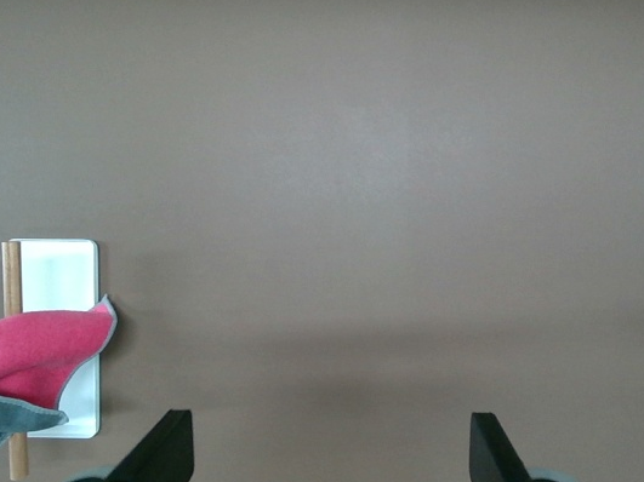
how much further does the gripper need to advance to be level with the towel at pixel (27, 354)
I need it in cm.

29.1 centimetres

I need to center on the towel at pixel (27, 354). Shift left or right?

left

